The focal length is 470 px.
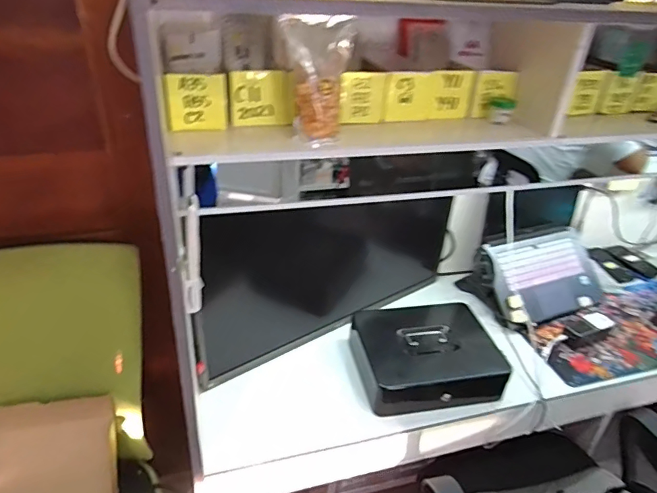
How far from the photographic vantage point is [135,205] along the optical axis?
3.651 feet

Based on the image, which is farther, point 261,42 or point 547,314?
point 547,314

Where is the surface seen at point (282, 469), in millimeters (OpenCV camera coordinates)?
(-90, 438, 926)

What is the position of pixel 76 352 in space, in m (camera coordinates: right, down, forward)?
(-0.540, 0.226, 1.011)

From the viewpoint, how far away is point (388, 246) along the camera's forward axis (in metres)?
1.50

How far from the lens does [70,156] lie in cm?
104.7

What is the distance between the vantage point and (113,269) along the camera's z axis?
102.0 cm

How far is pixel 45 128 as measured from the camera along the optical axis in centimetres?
101.0

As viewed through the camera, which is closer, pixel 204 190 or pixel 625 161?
pixel 204 190

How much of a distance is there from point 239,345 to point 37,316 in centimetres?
62.4

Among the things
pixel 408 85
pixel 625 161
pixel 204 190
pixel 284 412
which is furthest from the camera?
pixel 625 161

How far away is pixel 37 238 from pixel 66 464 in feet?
1.67

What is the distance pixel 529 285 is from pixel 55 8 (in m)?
1.23

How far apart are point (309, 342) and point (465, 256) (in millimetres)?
506

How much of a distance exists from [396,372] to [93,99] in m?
0.85

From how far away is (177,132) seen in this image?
78.7 centimetres

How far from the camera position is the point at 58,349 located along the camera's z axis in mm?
1003

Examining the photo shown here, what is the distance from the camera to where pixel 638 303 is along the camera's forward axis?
1340mm

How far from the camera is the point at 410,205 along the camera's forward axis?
1.44 meters

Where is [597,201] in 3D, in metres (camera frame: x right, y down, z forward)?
(0.822, -0.138, 1.442)

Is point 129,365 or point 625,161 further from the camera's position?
point 625,161

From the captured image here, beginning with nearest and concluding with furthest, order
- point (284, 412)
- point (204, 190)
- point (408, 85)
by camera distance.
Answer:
point (408, 85) → point (284, 412) → point (204, 190)

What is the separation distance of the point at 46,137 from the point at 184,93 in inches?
17.78
